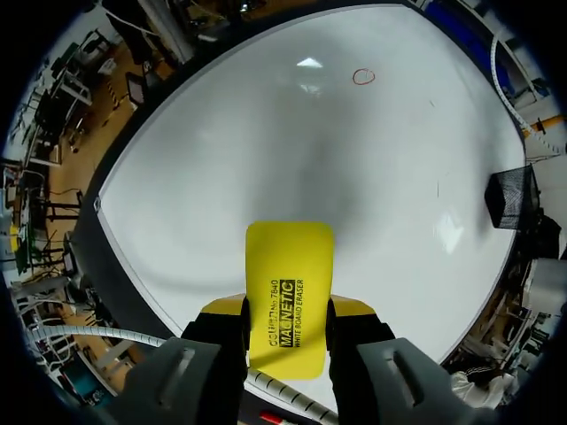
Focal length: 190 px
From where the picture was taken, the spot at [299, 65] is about 0.167 m away.
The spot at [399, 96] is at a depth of 0.166 m.
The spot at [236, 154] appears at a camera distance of 0.167 m.
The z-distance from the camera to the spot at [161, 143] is 0.168 m.
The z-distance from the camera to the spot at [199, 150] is 0.168 m.
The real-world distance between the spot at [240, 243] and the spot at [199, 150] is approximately 0.103 m.
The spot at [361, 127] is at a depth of 0.167 m.
